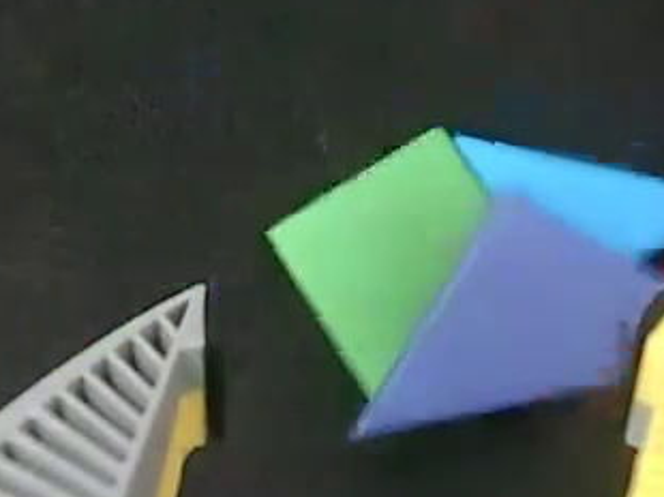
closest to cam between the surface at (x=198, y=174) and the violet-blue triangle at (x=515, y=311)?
Weighing the surface at (x=198, y=174) against the violet-blue triangle at (x=515, y=311) for camera distance, the nearer is the violet-blue triangle at (x=515, y=311).

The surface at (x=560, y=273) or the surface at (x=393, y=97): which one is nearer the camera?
Out of the surface at (x=560, y=273) and the surface at (x=393, y=97), closest to the camera is the surface at (x=560, y=273).

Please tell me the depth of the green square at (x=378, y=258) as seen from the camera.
The distance from the camera to the green square at (x=378, y=258) is 0.165 m.

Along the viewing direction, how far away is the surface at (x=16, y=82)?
In camera coordinates, the surface at (x=16, y=82) has a depth of 0.179 m.

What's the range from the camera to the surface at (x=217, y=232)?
Looking through the camera, the surface at (x=217, y=232) is about 0.177 m away.

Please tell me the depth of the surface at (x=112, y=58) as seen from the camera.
The estimated depth of the surface at (x=112, y=58) from the camera is 0.178 m.

